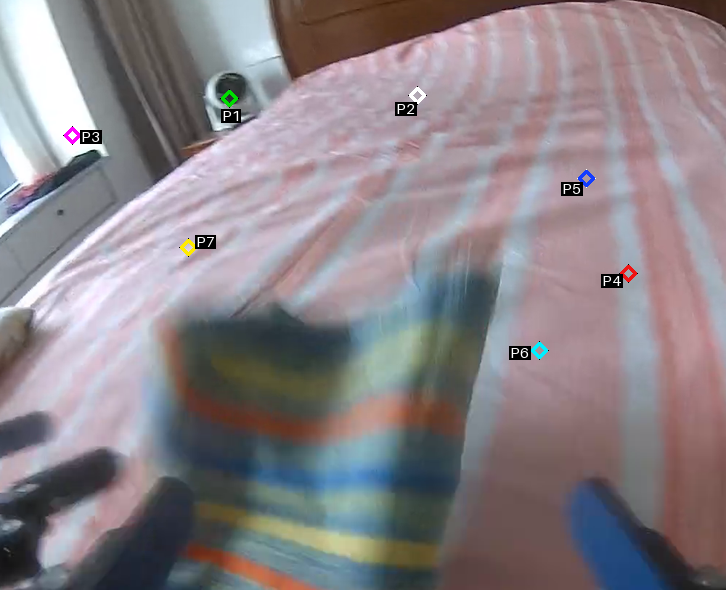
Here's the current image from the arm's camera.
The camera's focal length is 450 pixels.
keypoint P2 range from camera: 109 cm
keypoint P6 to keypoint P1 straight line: 203 cm
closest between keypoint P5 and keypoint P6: keypoint P6
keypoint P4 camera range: 35 cm
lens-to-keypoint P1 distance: 192 cm
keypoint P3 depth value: 196 cm
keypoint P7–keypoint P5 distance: 57 cm
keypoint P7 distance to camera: 64 cm
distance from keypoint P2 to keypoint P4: 90 cm
